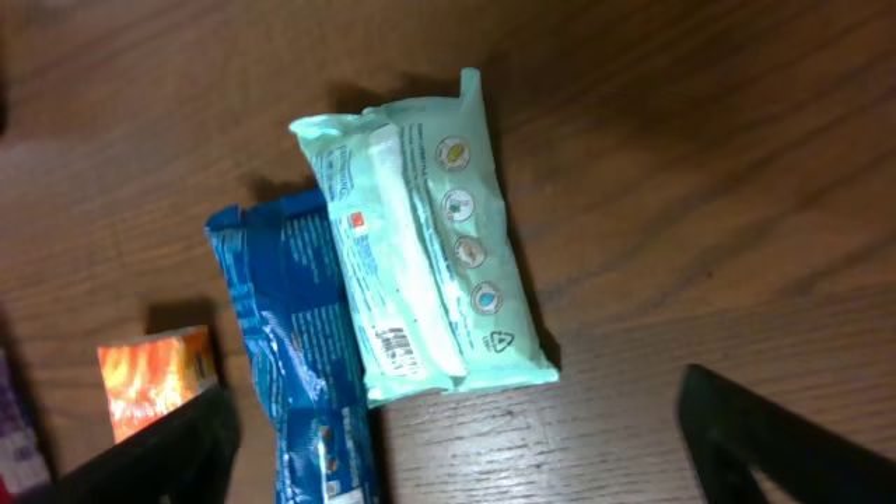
The side of the gripper that the packet located at (272, 240) is on is the left.
The distance from the fingertips to the green wipes pack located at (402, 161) is 10 centimetres.
The gripper's remaining advance to be level with the barcode located at (394, 340) is 8 centimetres.
Taken left-right from the claw, the barcode located at (394, 340) is located 2 centimetres to the left.
